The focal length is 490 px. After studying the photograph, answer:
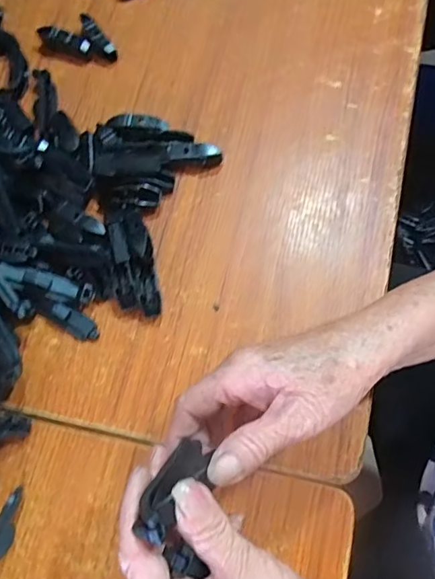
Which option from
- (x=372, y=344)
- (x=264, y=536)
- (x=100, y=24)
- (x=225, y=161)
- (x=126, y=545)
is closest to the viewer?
(x=126, y=545)

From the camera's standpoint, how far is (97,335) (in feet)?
1.218

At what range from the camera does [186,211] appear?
0.410 metres

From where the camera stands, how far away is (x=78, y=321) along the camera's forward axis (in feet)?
1.209

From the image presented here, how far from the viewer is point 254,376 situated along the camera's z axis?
0.258 meters

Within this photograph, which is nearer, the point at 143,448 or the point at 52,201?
the point at 143,448

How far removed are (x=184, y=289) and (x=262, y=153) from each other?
0.137 m

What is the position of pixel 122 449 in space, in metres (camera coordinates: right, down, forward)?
(-0.068, 0.115, 0.341)

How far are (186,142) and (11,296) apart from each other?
0.186 metres

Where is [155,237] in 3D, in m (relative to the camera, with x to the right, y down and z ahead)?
(-0.050, -0.041, 0.398)

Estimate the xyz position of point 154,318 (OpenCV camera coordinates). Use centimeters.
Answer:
(-4.8, 2.3, 37.0)

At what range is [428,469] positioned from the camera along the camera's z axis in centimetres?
43.4

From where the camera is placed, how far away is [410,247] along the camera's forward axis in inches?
32.63

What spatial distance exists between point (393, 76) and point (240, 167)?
163mm

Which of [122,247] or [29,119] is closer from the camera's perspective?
[122,247]

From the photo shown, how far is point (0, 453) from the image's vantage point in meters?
0.345

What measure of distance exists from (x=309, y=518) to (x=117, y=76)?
404 millimetres

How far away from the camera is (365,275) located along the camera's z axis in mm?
377

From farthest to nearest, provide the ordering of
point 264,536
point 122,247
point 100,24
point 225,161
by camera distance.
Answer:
point 100,24 → point 225,161 → point 122,247 → point 264,536

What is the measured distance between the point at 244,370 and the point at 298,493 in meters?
0.125

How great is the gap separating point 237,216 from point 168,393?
154 mm

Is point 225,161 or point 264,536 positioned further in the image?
point 225,161

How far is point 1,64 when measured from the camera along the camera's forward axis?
45.9cm
